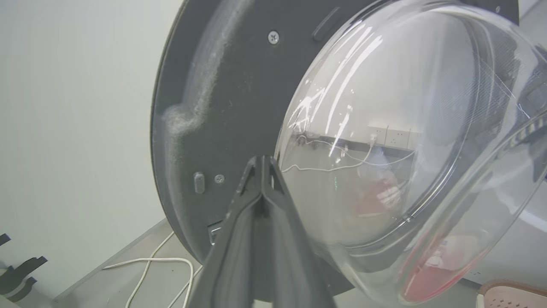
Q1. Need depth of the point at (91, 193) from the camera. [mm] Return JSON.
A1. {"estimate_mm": 634}

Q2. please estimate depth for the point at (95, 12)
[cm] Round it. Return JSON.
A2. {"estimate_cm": 49}

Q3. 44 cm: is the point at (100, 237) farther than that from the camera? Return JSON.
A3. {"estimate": true}

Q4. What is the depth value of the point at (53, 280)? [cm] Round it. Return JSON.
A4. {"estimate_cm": 63}

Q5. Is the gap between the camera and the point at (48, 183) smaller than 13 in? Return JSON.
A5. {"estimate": false}

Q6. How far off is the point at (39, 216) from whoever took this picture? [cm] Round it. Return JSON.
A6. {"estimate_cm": 56}

